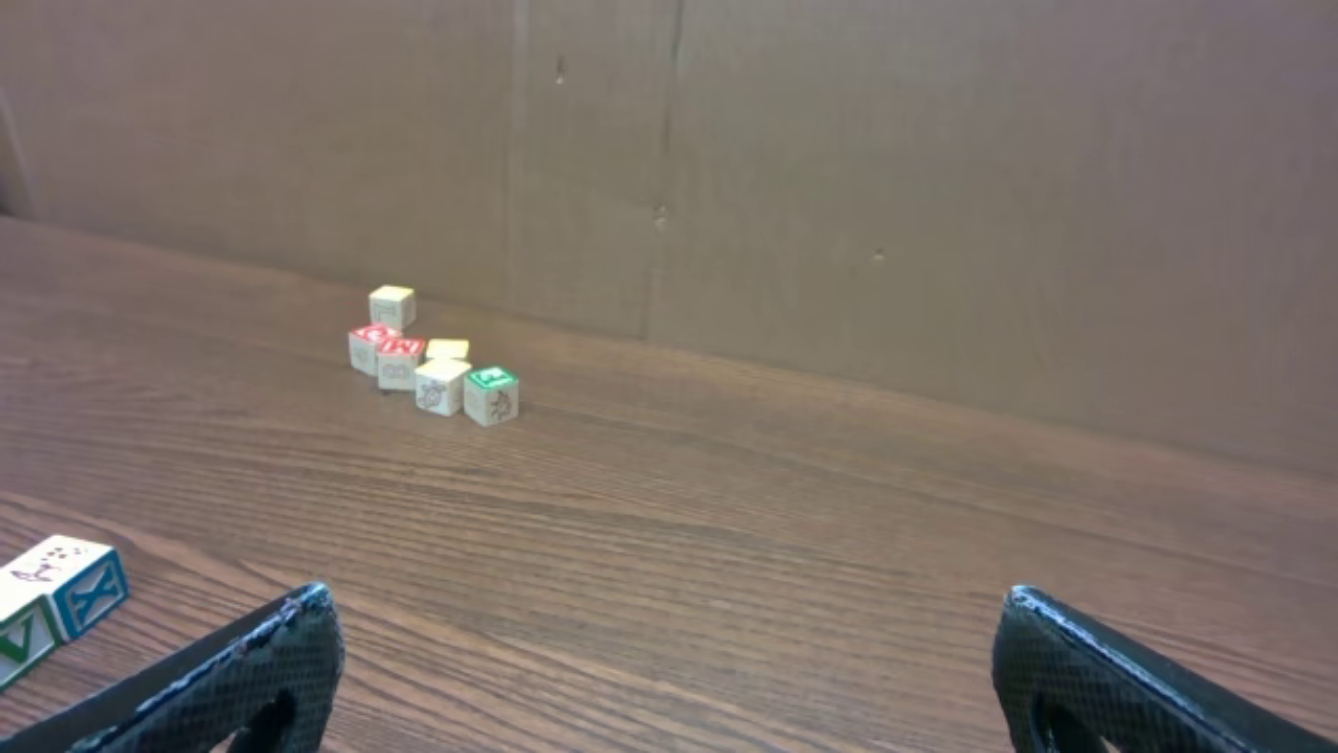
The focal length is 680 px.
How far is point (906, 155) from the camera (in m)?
0.535
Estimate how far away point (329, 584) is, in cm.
33.7
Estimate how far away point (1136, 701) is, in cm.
6.7
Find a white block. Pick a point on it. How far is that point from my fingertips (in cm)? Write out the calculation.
Where the fingertips would meet: pixel (661, 622), depth ≈ 9.5 cm
White block: pixel (444, 373), depth ≈ 48.8 cm
Forward = object depth - fingertip depth = 48.8 - 9.5 = 39.3 cm
Right of the fingertips ≈ -15.7 cm
Down from the fingertips ≈ -3.5 cm
Total distance = sqrt(forward^2 + right^2 + down^2) = sqrt(39.3^2 + (-15.7)^2 + (-3.5)^2) = 42.5 cm
